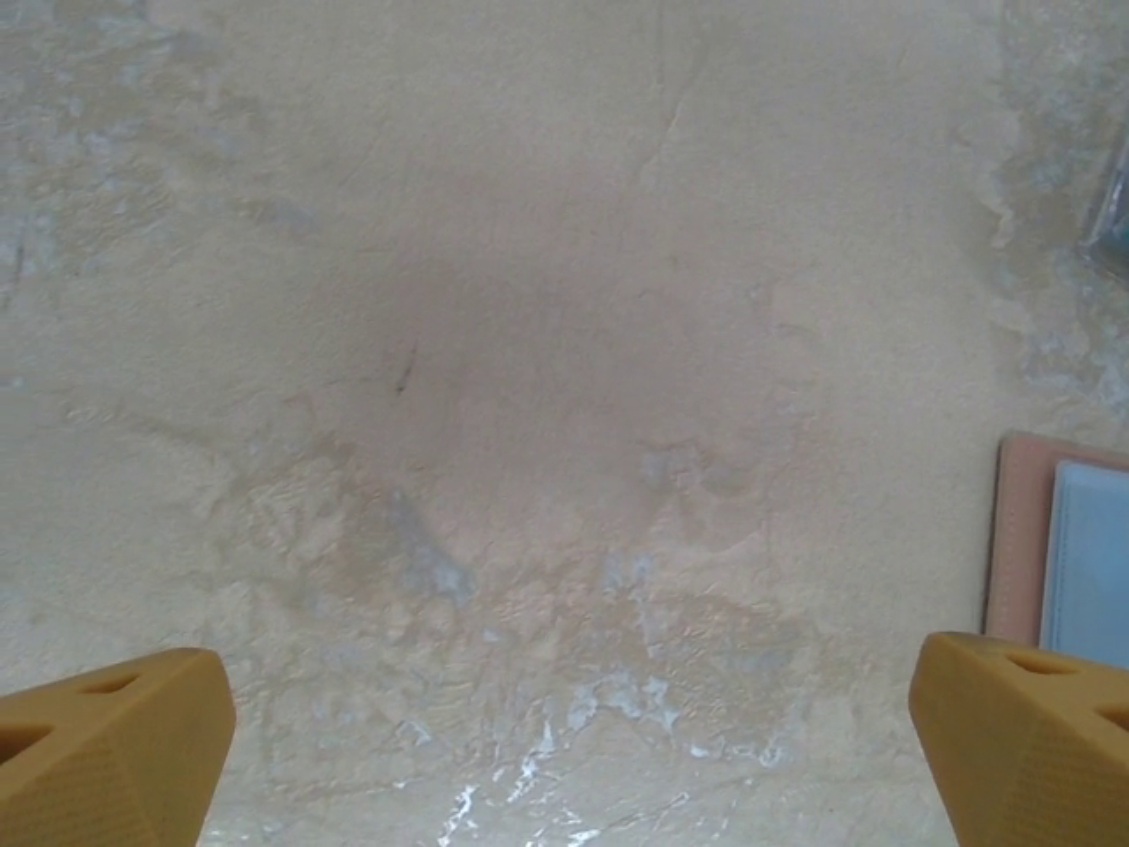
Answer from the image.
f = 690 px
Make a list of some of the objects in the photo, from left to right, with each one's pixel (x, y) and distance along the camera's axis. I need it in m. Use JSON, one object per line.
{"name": "brown leather notebook", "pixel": [1027, 463], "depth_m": 0.213}
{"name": "light blue notebook", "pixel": [1085, 607], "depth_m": 0.202}

